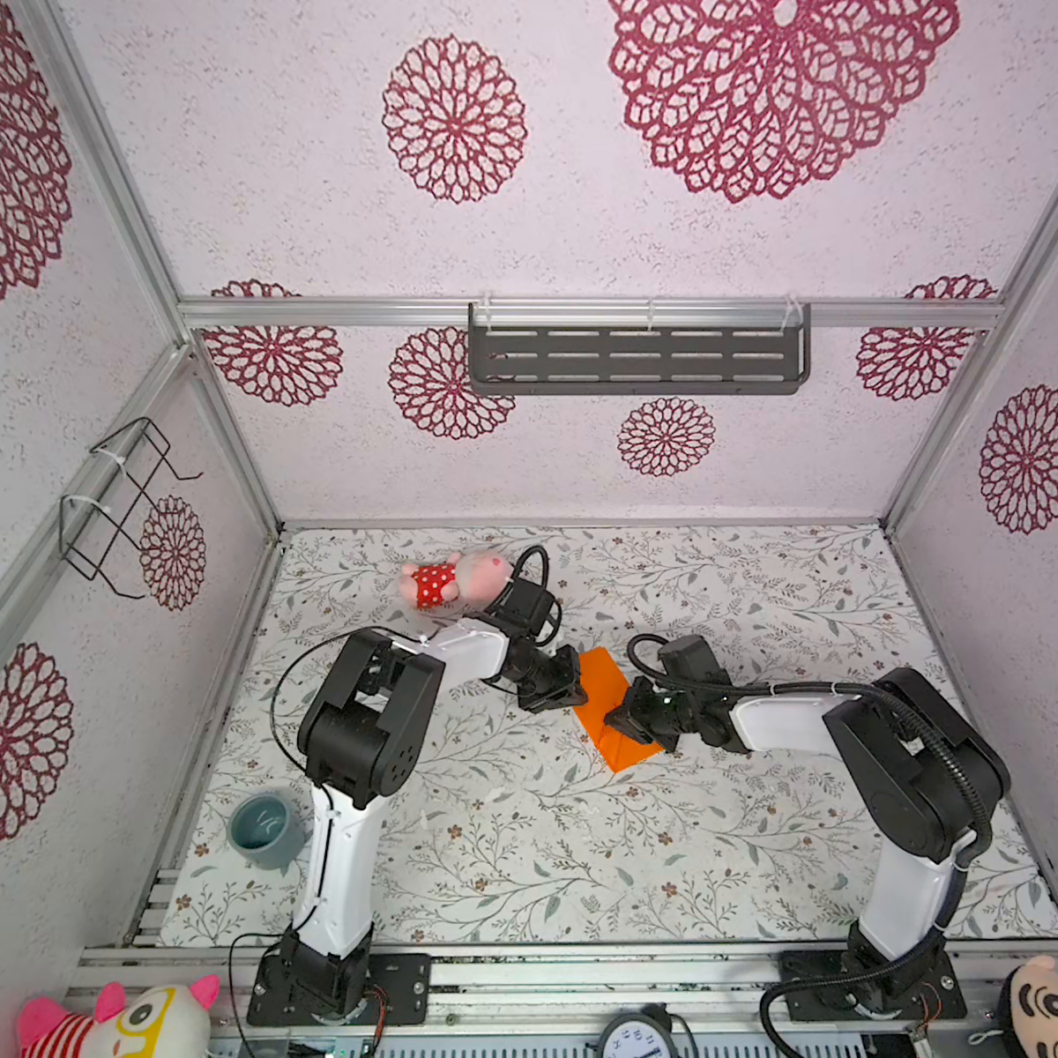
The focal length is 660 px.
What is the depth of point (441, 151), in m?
0.809
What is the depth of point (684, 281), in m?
0.933
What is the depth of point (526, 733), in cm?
96.9
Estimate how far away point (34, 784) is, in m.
0.715
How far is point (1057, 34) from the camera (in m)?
0.725
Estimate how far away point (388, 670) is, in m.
0.614
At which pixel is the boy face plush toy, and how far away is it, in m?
(1048, 1010), 0.668 m
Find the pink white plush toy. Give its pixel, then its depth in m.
(167, 1021), 0.672 m
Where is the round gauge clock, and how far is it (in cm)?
(649, 1032), 70.3 cm
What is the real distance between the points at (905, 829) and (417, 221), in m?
0.887
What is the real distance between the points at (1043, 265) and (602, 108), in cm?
62.6
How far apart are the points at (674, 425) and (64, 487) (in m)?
0.874
